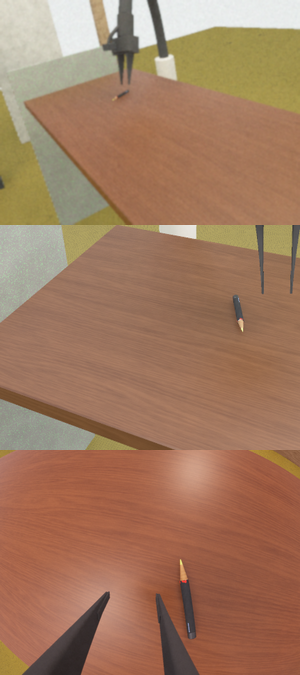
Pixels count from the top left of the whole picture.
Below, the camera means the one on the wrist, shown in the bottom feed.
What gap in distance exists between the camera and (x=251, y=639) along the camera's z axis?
15.6cm

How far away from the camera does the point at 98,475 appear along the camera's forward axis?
20.0 cm

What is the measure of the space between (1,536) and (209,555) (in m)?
0.397

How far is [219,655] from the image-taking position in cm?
15.8

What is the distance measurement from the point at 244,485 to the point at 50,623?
0.364 metres

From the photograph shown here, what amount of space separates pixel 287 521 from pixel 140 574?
0.823ft

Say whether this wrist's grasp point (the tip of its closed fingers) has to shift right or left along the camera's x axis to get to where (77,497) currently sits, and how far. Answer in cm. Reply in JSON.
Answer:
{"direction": "left", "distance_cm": 9.6}

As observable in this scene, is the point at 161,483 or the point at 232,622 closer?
the point at 232,622

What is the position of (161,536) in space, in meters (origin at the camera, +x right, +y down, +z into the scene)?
(0.013, -0.031, 0.181)

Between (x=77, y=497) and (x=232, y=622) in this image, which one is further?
(x=77, y=497)

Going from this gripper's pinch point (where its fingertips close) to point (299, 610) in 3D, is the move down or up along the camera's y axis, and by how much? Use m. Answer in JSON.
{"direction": "down", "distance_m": 0.051}

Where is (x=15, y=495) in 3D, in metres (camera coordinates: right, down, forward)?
(-0.303, -0.150, 0.220)

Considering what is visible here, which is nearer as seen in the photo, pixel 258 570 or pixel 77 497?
pixel 258 570

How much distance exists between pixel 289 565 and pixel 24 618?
0.445 m

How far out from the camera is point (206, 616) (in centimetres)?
16.6

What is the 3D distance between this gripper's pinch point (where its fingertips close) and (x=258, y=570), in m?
0.167

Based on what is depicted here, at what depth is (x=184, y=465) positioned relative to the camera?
0.623 feet

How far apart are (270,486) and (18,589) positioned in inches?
18.53

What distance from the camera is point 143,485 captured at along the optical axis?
191 millimetres

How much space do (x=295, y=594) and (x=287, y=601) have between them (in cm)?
2.0

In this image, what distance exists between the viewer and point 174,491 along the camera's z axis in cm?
18.6

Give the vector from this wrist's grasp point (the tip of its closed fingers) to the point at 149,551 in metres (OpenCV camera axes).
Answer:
(0.013, -0.040, 0.059)

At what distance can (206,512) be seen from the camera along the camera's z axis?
0.589 ft

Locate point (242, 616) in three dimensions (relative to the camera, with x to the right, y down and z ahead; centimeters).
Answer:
(11.9, 6.9, 16.1)

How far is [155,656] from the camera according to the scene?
165mm
